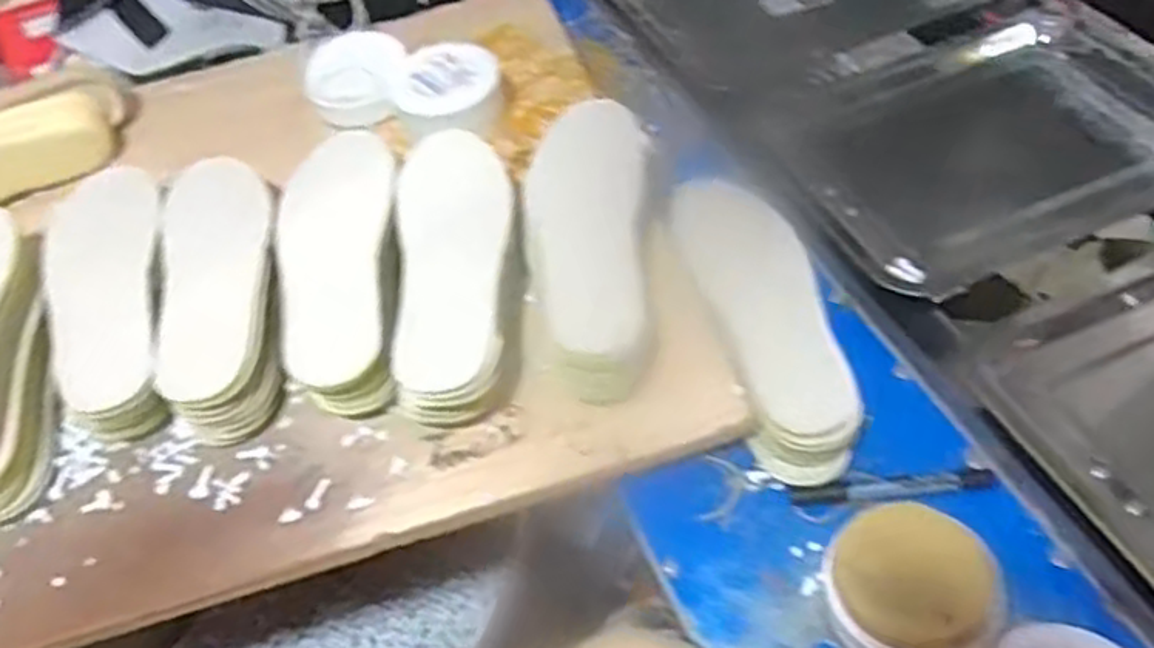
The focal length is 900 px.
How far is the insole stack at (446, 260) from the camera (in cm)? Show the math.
Edge pixels: (456, 129), (450, 425)
True size: about 22.6 cm
Apparent size = sqrt((456 - 450)^2 + (425 - 129)^2) = 296 px
Depth = focal length * true size / apparent size = 900 * 22.6 / 296 = 68.7 cm
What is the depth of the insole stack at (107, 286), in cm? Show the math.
Edge pixels: (98, 172), (110, 440)
True size: about 21.3 cm
Apparent size = sqrt((110 - 98)^2 + (440 - 172)^2) = 268 px
Depth = focal length * true size / apparent size = 900 * 21.3 / 268 = 71.5 cm
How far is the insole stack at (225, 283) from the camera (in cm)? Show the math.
Edge pixels: (218, 157), (218, 444)
True size: about 22.4 cm
Apparent size = 444 - 157 = 287 px
Depth = focal length * true size / apparent size = 900 * 22.4 / 287 = 70.2 cm
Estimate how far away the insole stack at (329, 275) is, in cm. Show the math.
Edge pixels: (340, 130), (334, 414)
True size: about 21.7 cm
Apparent size = sqrt((340 - 334)^2 + (414 - 130)^2) = 284 px
Depth = focal length * true size / apparent size = 900 * 21.7 / 284 = 68.8 cm
